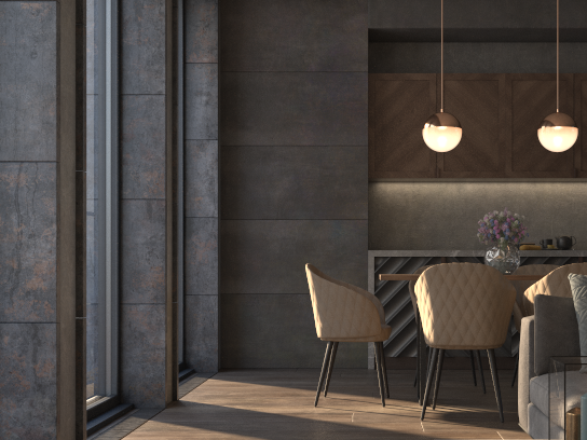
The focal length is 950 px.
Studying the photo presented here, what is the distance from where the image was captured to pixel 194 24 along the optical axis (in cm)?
755

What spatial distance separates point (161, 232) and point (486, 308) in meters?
1.92

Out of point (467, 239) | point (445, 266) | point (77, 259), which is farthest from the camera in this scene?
point (467, 239)

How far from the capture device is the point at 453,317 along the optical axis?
490cm

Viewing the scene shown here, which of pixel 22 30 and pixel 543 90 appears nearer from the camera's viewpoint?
pixel 22 30

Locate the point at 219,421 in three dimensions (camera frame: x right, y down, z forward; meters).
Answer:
(-0.39, 1.06, 5.02)

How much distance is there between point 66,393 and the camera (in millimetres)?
3819

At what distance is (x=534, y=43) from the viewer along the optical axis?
26.7 feet

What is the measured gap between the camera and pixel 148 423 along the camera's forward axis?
4.98m

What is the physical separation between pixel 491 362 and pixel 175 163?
2286 mm

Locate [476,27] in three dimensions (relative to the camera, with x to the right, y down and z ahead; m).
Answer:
(1.48, -1.56, 7.71)

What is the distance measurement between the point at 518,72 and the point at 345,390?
3459mm

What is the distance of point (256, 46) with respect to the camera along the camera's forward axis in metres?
7.84

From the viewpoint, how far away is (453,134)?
18.5ft

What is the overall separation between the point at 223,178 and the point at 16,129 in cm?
417

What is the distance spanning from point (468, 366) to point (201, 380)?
216 centimetres

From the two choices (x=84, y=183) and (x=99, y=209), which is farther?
(x=99, y=209)

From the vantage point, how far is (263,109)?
7.81 meters

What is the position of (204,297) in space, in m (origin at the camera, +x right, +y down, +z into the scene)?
(-0.69, 0.60, 7.44)

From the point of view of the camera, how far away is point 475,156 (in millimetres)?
7797

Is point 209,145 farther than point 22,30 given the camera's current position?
Yes

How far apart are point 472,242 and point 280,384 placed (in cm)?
241

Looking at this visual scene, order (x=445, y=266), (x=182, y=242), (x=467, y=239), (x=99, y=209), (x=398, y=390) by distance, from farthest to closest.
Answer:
(x=467, y=239) → (x=182, y=242) → (x=398, y=390) → (x=99, y=209) → (x=445, y=266)
